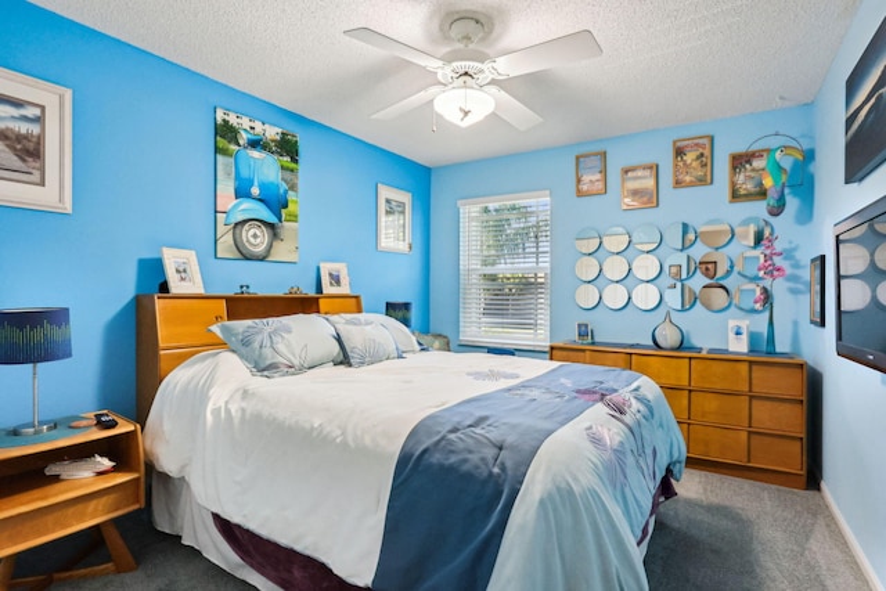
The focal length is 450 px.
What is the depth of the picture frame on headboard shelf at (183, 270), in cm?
264.3
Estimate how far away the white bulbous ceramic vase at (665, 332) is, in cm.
347.9
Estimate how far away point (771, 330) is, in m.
3.236
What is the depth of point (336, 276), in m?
3.689
